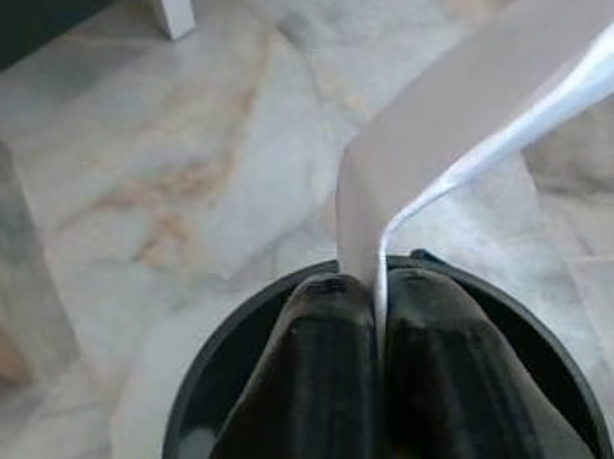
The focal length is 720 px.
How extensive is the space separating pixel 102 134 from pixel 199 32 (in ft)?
0.614

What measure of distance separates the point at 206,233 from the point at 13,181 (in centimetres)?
24.2

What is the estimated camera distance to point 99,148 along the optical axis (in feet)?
2.836

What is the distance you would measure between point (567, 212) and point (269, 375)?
0.840 meters

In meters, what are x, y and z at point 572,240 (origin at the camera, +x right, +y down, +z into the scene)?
(0.313, 0.013, 0.831)

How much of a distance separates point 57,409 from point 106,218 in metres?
0.223

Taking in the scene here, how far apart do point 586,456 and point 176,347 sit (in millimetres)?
737

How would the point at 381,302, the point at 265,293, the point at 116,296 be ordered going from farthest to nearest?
the point at 116,296 → the point at 265,293 → the point at 381,302

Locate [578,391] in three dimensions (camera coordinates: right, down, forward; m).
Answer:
(0.181, 0.108, 0.468)

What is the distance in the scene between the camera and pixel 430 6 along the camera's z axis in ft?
3.122

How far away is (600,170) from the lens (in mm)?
867

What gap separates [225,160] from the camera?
86.1cm

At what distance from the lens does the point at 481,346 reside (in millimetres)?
68

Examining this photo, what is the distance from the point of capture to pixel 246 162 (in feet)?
2.823

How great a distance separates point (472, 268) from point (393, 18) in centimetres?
35.9

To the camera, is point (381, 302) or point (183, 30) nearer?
point (381, 302)

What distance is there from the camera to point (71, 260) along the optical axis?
2.664ft

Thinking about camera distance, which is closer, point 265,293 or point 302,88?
point 265,293

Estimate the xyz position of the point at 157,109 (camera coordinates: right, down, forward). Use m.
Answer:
(-0.186, -0.149, 0.886)

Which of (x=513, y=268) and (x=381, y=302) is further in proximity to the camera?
(x=513, y=268)

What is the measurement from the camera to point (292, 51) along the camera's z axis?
3.020ft

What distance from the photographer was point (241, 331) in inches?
19.78

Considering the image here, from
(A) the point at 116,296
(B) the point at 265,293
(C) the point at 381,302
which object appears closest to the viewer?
(C) the point at 381,302
